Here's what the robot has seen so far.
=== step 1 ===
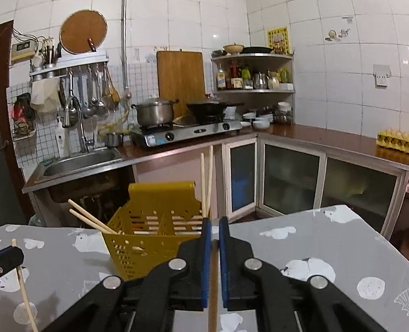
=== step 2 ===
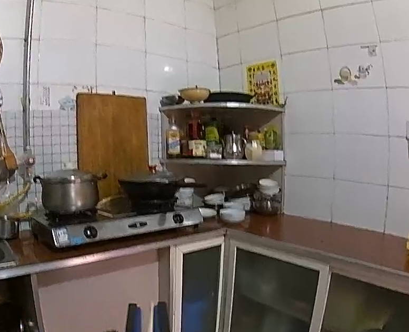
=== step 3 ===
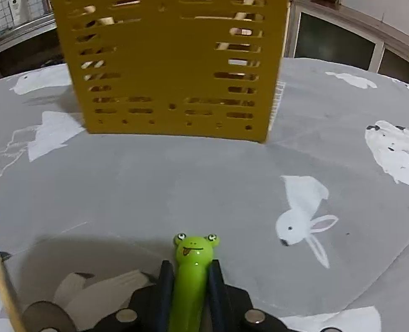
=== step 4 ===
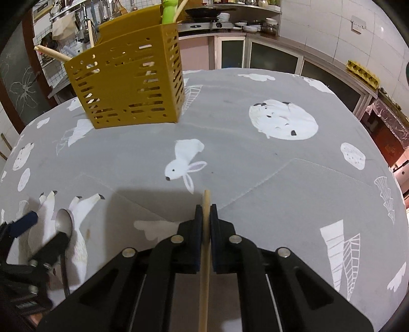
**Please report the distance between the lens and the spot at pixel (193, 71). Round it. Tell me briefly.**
It's roughly 0.3 metres from the lens.

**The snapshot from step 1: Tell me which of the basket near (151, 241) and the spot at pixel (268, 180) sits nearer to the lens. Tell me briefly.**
Looks like the basket near (151, 241).

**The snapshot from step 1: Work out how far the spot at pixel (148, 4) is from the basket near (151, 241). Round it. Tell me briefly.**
Just about 1.8 metres.

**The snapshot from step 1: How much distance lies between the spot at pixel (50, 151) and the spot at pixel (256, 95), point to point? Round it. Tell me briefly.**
It's about 1.9 metres.

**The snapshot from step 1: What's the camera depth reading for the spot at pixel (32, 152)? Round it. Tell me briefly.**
It's roughly 1.2 metres from the lens.

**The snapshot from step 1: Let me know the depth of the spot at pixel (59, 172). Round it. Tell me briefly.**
Roughly 1.0 metres from the viewpoint.

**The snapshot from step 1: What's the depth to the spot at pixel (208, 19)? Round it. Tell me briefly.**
I'd estimate 1.7 metres.

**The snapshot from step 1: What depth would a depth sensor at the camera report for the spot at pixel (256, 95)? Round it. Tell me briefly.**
The spot at pixel (256, 95) sits about 2.0 metres away.

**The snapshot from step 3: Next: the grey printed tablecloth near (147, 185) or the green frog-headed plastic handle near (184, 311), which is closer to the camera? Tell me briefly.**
The green frog-headed plastic handle, it seems.

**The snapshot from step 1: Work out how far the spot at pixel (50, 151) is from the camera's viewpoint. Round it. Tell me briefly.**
Its depth is about 1.3 metres.

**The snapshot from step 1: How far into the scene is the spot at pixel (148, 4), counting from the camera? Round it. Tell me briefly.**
The spot at pixel (148, 4) sits about 1.3 metres away.

